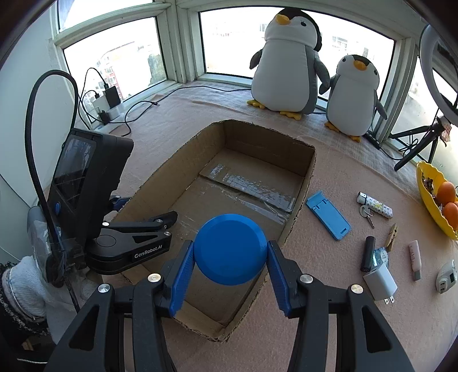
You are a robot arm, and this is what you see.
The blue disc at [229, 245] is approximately 5 cm in width.
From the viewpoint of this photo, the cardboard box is 28 cm away.
